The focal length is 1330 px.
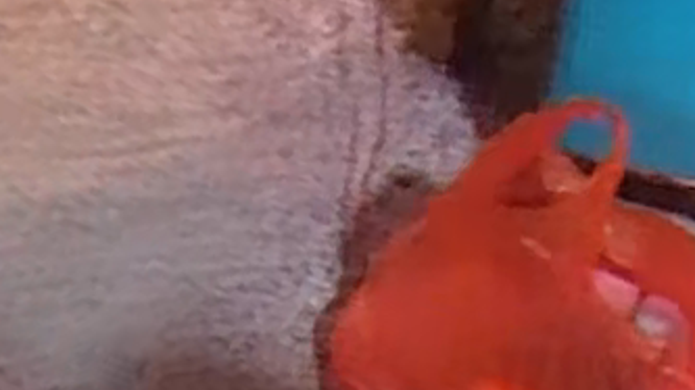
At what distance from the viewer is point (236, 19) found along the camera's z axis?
5.594ft

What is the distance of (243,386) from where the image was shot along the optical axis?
136.7cm

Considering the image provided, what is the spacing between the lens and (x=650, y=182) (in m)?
1.430

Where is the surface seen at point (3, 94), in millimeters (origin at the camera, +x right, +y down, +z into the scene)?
(-423, -123, 1625)

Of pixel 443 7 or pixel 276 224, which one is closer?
pixel 276 224

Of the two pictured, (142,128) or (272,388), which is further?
(142,128)

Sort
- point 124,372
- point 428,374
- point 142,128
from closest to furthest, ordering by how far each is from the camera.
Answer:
1. point 428,374
2. point 124,372
3. point 142,128

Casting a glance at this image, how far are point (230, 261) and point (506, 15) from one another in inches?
19.82

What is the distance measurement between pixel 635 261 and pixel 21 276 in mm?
665

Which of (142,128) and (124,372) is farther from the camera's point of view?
(142,128)

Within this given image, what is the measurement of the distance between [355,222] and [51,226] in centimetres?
34.6

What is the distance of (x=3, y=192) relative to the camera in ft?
5.019

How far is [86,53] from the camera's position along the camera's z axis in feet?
5.457

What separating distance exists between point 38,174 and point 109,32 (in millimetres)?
243

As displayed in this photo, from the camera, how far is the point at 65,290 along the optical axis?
56.45 inches

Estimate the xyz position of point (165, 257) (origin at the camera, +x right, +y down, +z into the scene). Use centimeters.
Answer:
(-19.9, 6.9, 144.9)

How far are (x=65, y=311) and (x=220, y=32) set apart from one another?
0.450 metres

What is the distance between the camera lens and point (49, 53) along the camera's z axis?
1.671 meters

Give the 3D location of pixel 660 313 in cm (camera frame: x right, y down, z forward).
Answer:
(29.0, 11.0, 123.0)

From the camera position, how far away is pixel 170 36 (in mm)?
1681

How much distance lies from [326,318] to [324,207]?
13.1cm

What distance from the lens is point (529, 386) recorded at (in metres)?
1.230

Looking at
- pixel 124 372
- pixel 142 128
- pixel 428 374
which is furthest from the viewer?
pixel 142 128
